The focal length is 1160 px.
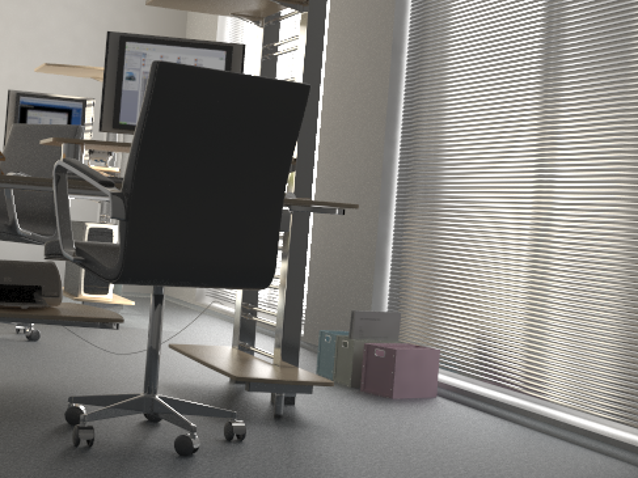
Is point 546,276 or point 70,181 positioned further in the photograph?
point 546,276

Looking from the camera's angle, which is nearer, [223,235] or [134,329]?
[223,235]

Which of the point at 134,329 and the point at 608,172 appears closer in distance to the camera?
the point at 608,172

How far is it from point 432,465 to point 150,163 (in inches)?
46.6

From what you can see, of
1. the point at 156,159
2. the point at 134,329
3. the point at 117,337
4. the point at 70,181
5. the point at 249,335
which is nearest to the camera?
the point at 156,159

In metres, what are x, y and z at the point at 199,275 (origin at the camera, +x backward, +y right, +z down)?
(-3.18, -0.33, 0.10)

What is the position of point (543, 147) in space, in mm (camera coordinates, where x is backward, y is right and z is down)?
(-4410, 829, -344)

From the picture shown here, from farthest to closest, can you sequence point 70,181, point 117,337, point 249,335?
point 117,337, point 249,335, point 70,181

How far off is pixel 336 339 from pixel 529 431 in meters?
1.10

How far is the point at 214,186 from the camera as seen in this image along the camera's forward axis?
3166mm

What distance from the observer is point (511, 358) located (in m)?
4.53

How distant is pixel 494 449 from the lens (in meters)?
3.71

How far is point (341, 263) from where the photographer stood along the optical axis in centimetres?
585

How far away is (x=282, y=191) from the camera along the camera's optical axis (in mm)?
3301

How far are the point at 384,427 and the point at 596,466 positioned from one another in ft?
2.28

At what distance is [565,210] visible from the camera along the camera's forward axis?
426cm

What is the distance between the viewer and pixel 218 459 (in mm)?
3160

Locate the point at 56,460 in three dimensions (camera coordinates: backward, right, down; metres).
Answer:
(-2.94, -0.67, 0.57)

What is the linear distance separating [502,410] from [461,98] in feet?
4.48

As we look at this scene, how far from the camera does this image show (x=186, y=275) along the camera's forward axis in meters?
3.16

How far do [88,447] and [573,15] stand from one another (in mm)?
2380

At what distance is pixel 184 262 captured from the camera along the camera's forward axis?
10.3 feet

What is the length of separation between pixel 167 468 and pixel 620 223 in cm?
182
